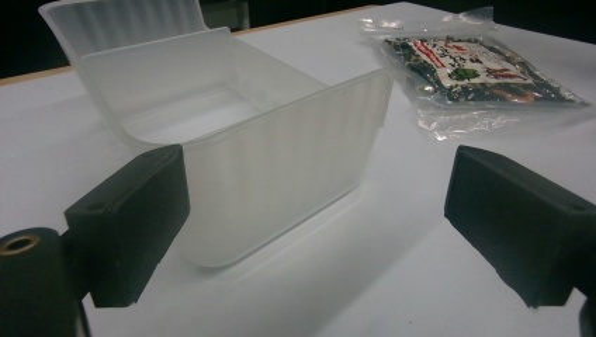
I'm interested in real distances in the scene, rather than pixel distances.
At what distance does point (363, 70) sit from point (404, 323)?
0.30 meters

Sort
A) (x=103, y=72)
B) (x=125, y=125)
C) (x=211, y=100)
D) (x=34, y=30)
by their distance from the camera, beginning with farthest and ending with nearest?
(x=34, y=30) > (x=211, y=100) > (x=125, y=125) > (x=103, y=72)

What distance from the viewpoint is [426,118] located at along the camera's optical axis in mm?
287

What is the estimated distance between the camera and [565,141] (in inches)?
10.74

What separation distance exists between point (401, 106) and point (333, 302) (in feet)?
0.72

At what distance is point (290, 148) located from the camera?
0.443 feet

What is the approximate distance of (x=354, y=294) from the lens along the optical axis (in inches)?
6.16

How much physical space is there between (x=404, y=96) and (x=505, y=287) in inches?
8.41

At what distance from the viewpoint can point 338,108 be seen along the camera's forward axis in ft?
0.46

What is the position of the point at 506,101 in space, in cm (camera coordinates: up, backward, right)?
(6.4, -29.2, 20.3)

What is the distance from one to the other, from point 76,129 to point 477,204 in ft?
1.00

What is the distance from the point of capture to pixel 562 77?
373 mm

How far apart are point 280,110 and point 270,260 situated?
0.299ft

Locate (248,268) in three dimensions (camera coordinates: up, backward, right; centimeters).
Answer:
(-5.5, -16.5, -2.6)

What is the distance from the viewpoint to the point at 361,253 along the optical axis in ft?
0.58

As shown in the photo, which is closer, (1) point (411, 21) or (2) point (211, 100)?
(2) point (211, 100)

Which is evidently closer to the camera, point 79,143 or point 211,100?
point 79,143

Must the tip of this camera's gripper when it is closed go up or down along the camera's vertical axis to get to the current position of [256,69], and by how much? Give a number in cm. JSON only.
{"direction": "up", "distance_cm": 9.6}

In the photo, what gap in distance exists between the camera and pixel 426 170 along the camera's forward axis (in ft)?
0.77

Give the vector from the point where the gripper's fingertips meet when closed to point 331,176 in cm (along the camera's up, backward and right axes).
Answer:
(0.2, -6.3, 0.9)

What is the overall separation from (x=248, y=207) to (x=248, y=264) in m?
0.04

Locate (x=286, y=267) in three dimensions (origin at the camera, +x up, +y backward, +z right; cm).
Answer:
(-5.5, -16.7, -0.6)

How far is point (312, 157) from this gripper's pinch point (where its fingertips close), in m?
0.04

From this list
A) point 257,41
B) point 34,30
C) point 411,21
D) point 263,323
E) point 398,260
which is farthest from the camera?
point 34,30

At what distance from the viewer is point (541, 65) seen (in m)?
0.40

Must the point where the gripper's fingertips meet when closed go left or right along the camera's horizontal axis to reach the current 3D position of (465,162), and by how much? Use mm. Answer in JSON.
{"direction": "right", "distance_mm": 38}
